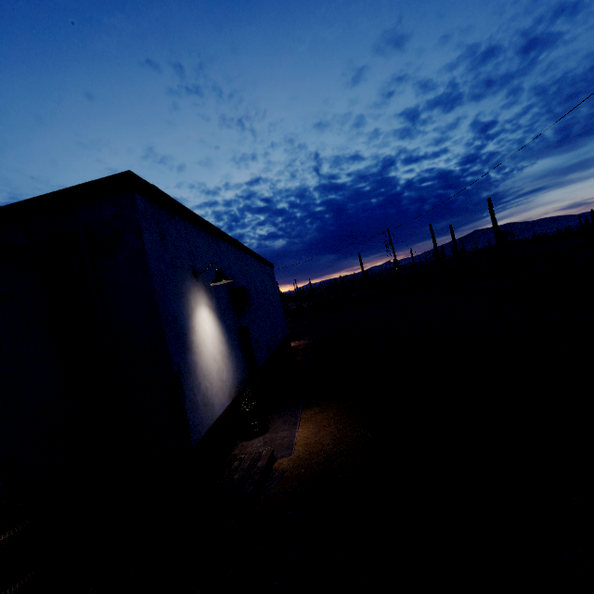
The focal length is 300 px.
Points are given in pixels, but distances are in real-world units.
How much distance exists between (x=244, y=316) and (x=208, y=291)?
102 inches

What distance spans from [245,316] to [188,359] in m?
4.23

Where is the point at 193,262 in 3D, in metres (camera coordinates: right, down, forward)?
(-2.16, -0.73, 6.19)

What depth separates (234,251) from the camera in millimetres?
9742

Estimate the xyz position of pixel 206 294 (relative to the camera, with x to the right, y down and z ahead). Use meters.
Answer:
(-1.97, -0.05, 6.48)

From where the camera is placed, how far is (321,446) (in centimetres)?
523

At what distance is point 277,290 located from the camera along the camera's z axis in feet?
56.9

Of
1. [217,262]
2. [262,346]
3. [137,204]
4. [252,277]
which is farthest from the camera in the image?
[252,277]

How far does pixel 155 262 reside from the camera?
469 cm

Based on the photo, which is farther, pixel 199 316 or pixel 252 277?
pixel 252 277

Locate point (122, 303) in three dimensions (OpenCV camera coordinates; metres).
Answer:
(-2.65, 0.09, 4.53)

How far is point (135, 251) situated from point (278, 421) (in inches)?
184

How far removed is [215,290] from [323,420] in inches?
151

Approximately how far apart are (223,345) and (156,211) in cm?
315

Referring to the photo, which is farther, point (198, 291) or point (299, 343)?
point (299, 343)

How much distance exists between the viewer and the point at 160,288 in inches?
183

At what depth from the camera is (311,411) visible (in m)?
6.97

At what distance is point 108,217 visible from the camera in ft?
14.9

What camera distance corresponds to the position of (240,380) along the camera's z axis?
7.39 meters

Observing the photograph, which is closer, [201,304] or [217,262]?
[201,304]

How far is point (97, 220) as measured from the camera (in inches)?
179

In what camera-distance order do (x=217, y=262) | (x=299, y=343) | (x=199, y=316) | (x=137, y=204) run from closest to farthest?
(x=137, y=204), (x=199, y=316), (x=217, y=262), (x=299, y=343)

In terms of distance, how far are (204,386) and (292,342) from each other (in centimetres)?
1464
